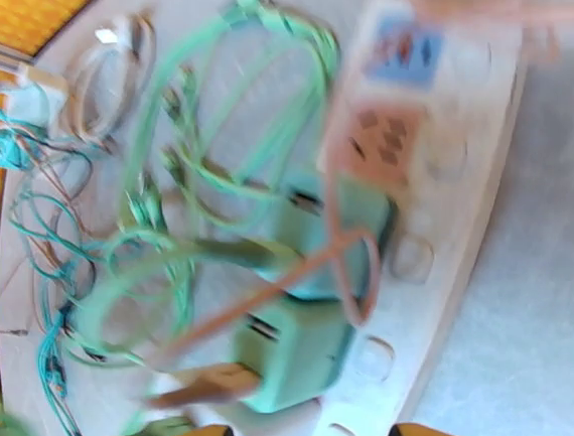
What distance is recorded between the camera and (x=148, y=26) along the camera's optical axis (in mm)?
350

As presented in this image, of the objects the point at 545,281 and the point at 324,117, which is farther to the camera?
the point at 324,117

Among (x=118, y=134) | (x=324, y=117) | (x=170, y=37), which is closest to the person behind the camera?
(x=324, y=117)

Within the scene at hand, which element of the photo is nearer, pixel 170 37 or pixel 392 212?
pixel 392 212

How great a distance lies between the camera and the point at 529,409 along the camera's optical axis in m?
0.143

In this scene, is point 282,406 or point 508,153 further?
point 508,153

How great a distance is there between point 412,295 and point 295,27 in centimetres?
17.1

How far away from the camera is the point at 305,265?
12.6 centimetres

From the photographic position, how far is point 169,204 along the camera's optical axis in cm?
29.2

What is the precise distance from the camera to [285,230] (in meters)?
0.134

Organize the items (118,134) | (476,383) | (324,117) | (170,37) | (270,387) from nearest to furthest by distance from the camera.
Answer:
(270,387) < (476,383) < (324,117) < (170,37) < (118,134)

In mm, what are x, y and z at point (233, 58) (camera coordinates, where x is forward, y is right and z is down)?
(276, -38, -109)

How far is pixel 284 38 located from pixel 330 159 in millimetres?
112

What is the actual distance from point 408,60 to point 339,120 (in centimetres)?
4.0

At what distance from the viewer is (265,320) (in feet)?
0.442

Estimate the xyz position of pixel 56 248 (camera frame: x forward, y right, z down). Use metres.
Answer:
(0.406, -0.249, 0.032)

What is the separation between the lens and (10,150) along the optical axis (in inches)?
14.25

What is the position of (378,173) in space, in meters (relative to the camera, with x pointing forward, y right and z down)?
(0.169, 0.037, -0.018)

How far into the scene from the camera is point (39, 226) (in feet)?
1.456

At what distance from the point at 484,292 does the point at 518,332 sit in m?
0.023

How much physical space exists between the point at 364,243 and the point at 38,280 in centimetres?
43.8

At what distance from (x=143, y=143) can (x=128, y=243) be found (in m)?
0.080

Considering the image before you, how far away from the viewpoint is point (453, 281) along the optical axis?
0.147 meters
